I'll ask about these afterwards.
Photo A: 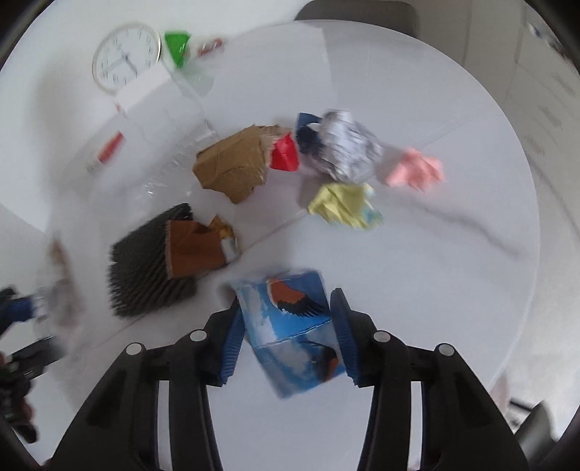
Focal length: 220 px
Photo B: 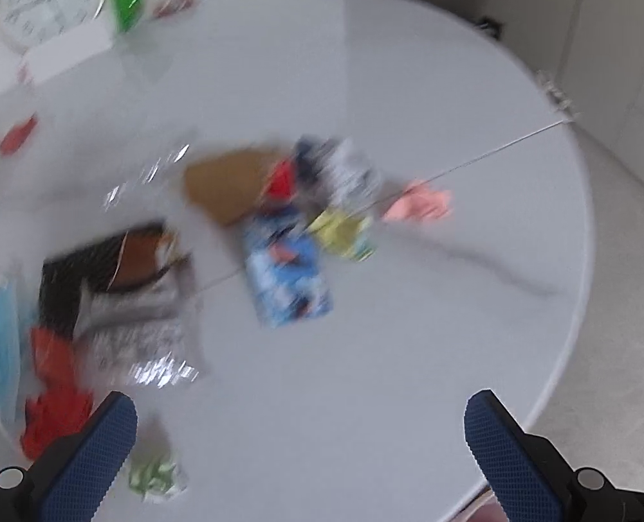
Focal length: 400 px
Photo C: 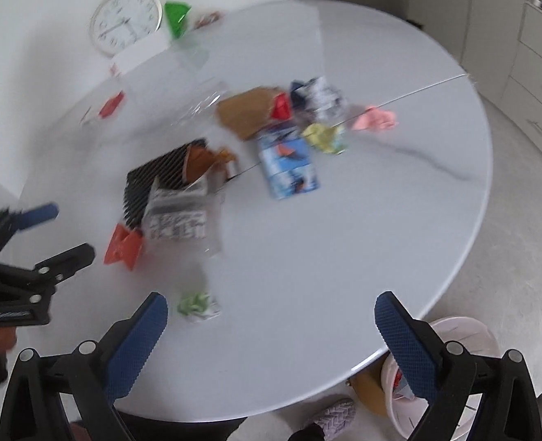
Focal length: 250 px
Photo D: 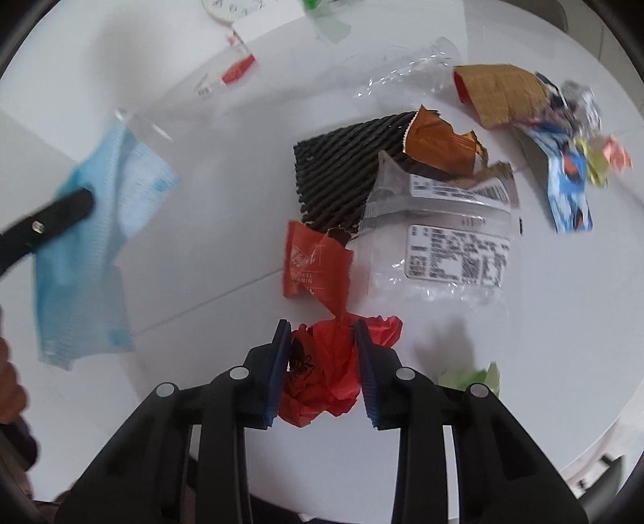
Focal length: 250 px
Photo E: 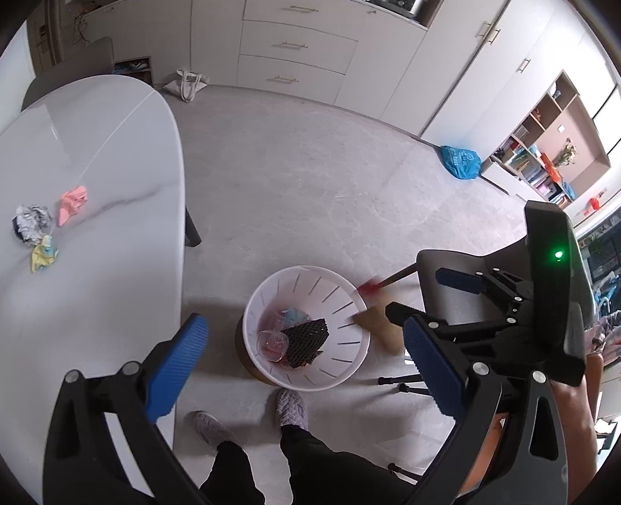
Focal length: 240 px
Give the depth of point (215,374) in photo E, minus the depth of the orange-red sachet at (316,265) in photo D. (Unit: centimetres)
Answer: 65.1
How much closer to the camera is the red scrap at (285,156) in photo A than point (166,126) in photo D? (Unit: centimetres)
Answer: 20.9
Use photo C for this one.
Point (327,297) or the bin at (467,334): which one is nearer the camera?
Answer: point (327,297)
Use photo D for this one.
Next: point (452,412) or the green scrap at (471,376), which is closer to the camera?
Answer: point (452,412)
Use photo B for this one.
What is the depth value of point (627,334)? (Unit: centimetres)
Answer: 102.6
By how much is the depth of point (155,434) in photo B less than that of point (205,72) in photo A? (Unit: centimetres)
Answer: 18.7
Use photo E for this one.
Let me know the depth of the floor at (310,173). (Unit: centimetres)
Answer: 132.3
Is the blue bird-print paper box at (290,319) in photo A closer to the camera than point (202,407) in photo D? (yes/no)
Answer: No.
